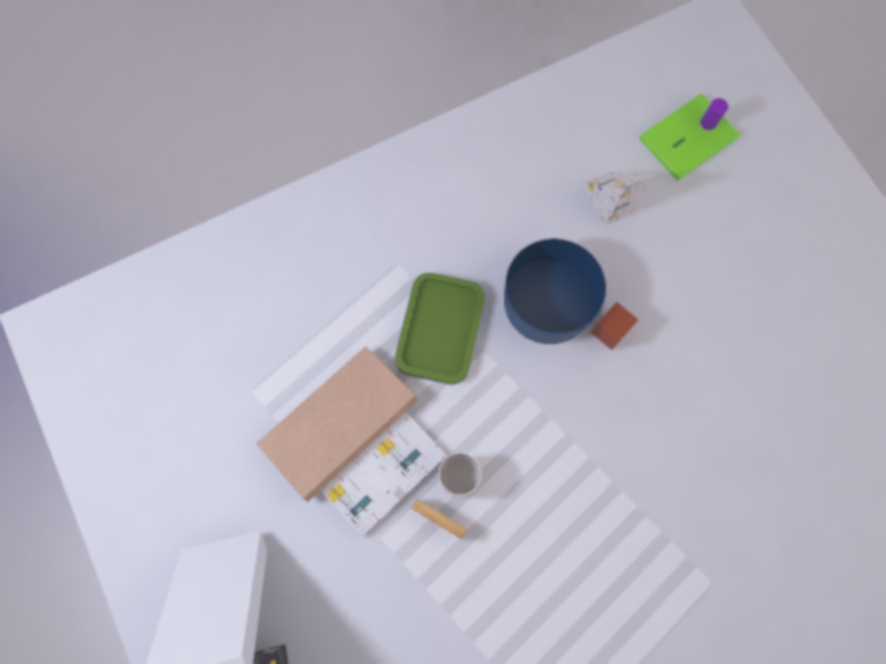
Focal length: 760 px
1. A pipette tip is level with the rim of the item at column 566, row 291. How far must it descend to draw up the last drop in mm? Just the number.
62
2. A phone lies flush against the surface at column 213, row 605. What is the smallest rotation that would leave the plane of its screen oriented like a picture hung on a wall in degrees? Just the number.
36
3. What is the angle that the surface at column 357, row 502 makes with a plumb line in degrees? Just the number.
90
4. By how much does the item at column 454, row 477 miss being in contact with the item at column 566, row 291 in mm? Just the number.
168
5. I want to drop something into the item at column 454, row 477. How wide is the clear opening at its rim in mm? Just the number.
47
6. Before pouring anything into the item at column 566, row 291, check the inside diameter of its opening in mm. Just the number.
121
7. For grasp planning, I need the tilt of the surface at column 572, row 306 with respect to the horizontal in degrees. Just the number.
0
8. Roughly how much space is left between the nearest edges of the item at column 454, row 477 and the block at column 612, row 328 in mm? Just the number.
225
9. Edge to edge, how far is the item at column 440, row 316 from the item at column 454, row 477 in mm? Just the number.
91
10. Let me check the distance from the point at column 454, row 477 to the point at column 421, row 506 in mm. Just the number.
61
